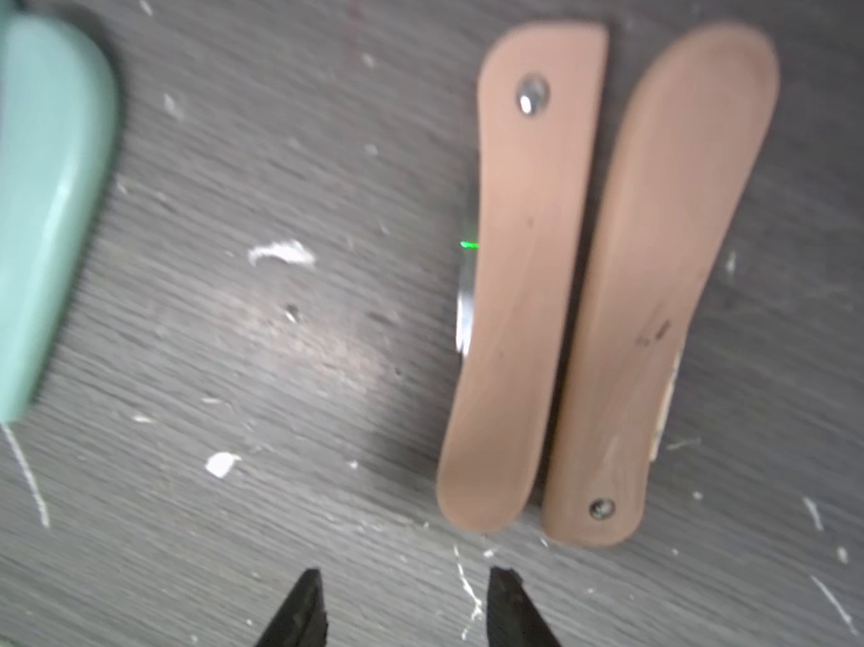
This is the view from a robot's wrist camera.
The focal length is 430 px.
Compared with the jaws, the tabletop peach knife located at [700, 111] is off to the right.
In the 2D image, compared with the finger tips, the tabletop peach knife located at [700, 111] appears higher.
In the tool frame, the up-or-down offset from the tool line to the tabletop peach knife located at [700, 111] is 3 inches up.
